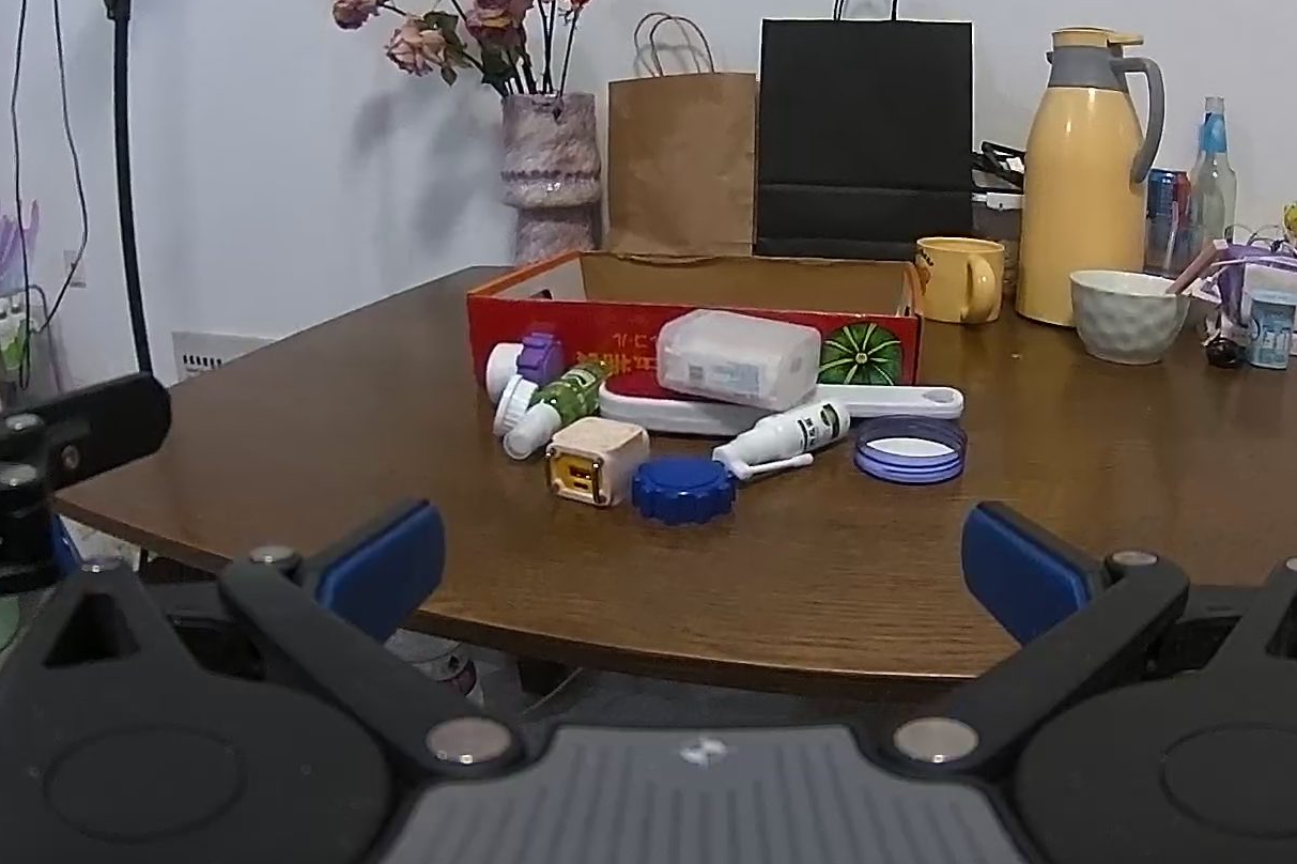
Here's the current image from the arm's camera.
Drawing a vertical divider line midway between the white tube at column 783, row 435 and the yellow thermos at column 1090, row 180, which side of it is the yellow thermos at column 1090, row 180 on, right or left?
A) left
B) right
B) right
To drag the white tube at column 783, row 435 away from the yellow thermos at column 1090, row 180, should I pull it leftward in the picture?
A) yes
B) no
A) yes
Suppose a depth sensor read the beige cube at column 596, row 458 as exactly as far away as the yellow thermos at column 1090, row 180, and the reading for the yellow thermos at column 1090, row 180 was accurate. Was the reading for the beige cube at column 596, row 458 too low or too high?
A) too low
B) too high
B) too high
